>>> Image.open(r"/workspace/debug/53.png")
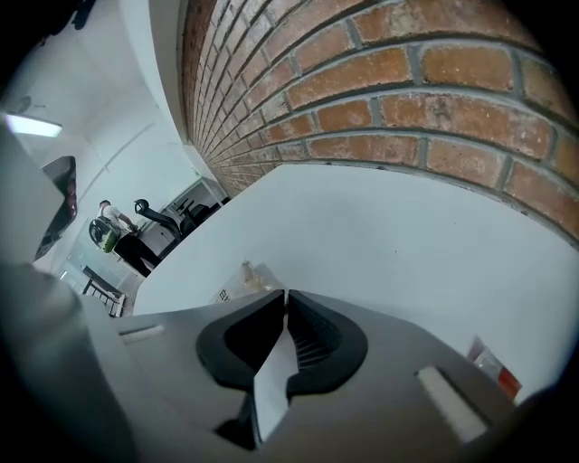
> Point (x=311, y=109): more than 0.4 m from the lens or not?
No.
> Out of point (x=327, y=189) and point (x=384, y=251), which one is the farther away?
Point (x=327, y=189).
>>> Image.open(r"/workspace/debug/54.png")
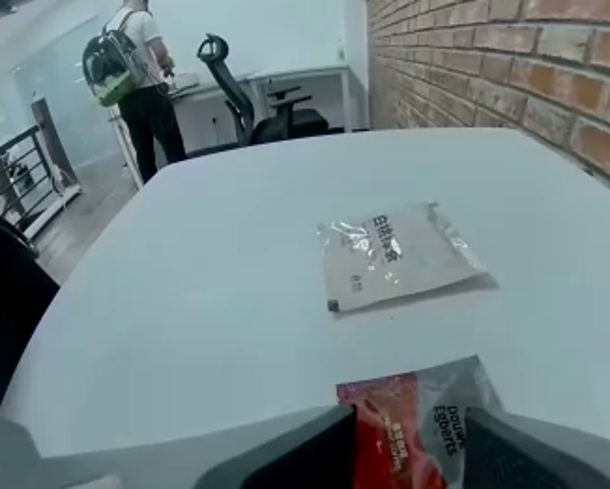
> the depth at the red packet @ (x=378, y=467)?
About 0.080 m.
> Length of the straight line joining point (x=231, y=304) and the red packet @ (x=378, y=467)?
About 0.133 m.
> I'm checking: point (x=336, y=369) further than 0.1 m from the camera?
Yes.
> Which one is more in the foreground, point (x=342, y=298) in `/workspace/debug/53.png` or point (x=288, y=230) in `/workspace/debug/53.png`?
Point (x=342, y=298) in `/workspace/debug/53.png`.
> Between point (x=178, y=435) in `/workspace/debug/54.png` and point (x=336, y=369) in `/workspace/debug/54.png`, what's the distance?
About 0.085 m.
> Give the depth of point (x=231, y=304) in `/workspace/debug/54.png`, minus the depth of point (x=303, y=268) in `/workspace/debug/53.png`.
0.049 m.
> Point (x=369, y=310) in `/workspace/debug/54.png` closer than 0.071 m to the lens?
No.
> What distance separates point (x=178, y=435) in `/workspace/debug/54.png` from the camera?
About 0.125 m.
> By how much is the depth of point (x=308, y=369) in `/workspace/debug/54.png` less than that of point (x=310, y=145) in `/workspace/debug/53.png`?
0.146 m.
